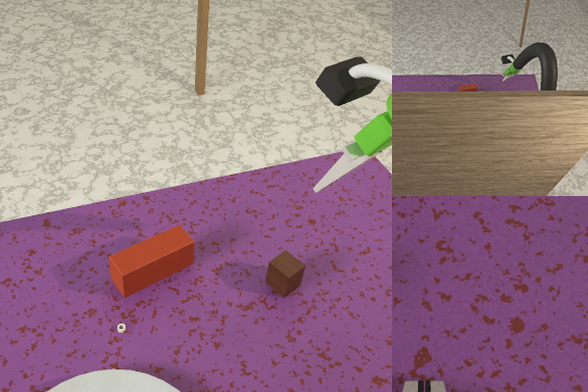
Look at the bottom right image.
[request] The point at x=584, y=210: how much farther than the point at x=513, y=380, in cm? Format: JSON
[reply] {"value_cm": 4.3}
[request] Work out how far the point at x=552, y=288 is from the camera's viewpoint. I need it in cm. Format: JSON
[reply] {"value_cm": 28.9}
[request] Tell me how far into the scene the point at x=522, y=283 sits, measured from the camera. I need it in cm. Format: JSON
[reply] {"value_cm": 28.7}
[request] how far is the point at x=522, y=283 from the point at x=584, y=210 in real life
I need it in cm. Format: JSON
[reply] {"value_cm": 9.6}
